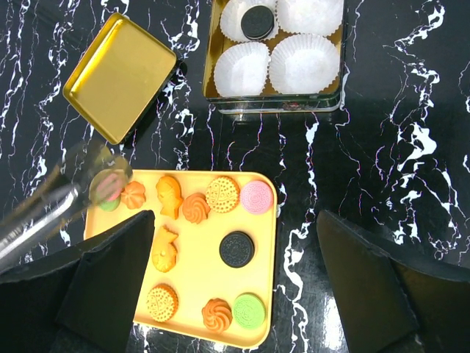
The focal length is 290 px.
Which direction, right or left, would the orange cookie @ (x=162, y=298) need to go to end up on the other side of the black round cookie @ (x=237, y=246) as seen by the camera?
right

To slide the black round cookie @ (x=237, y=246) until it touches the orange cookie @ (x=162, y=298), which way, right or left, must the black round cookie @ (x=237, y=246) be pushed as seen in the image?
left

